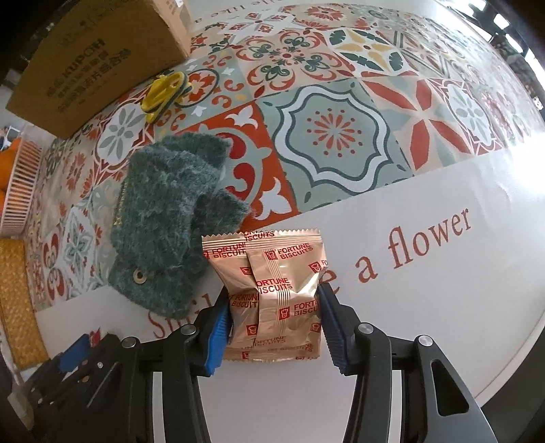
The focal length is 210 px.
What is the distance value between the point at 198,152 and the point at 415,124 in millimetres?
172

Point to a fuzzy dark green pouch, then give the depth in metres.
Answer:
[170,218], 0.109 metres

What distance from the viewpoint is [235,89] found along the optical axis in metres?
0.146

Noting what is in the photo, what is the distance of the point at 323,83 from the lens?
0.139 meters

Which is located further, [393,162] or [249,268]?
[393,162]

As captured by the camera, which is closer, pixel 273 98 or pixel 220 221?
pixel 220 221

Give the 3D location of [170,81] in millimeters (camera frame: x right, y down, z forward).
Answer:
(-90, -130, 126)

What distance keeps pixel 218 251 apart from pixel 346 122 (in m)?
0.127

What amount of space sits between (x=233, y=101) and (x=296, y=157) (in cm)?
7.5

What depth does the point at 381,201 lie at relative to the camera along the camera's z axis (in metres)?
0.128

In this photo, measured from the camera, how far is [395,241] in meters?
0.125

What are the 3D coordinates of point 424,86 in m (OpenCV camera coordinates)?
(0.150, -0.149, 0.130)

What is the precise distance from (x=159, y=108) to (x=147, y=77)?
92 mm

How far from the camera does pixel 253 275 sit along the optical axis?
0.299 ft

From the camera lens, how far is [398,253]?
12.4 cm

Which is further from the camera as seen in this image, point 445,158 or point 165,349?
point 445,158

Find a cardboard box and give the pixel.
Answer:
(91, 57)

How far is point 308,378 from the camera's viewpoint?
0.123 metres

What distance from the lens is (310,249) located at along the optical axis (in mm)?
107

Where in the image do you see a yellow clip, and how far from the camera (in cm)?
(163, 90), 13.2 cm
